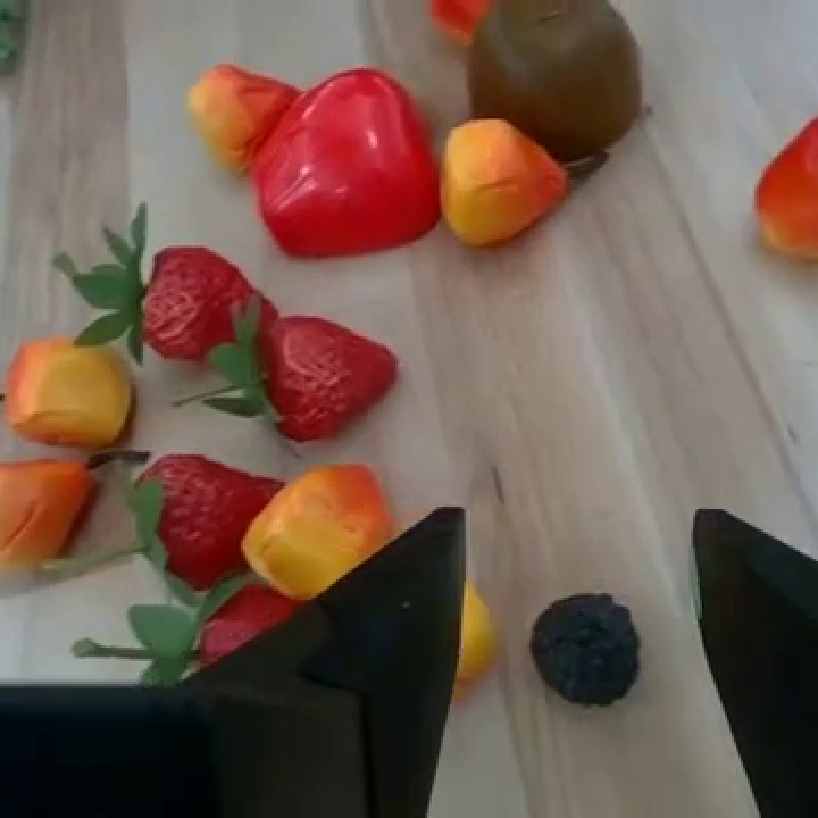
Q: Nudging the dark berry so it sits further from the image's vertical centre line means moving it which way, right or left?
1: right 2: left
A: 1
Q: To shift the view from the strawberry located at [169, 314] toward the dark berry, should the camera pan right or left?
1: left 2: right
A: 2
